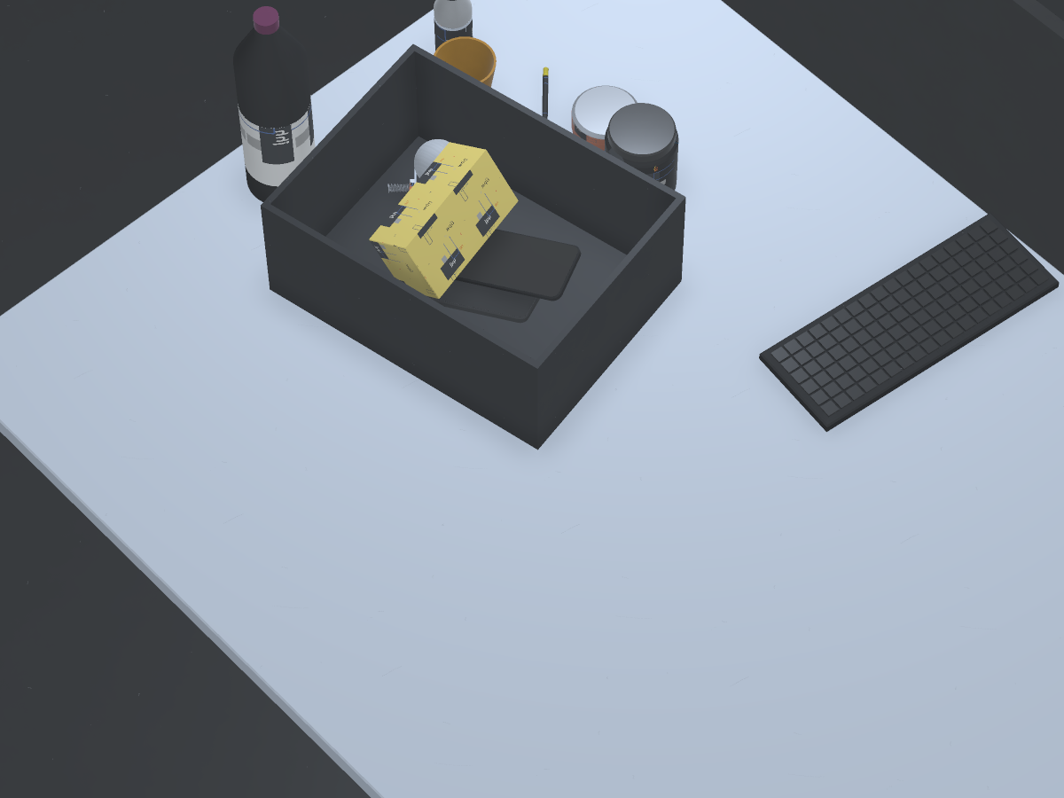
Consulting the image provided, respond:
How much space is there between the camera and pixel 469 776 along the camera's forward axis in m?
3.994

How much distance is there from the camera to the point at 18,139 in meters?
5.551

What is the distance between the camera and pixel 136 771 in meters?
4.940

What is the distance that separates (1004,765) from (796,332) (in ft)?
2.015

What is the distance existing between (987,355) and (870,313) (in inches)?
5.85

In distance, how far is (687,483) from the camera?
13.801 feet

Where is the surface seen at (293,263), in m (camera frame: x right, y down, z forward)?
(-0.284, -0.161, 4.278)

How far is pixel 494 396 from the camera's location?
4.205m

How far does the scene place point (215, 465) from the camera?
166.25 inches

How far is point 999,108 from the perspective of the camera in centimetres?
438.2

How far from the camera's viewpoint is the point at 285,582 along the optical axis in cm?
413.4

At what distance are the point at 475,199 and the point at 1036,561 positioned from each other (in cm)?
77.4

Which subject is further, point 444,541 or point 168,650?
point 168,650

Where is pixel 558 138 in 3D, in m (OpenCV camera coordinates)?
(0.031, -0.311, 4.292)

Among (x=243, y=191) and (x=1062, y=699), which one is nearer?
(x=1062, y=699)

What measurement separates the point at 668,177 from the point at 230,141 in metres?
1.324

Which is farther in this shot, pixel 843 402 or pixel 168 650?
pixel 168 650
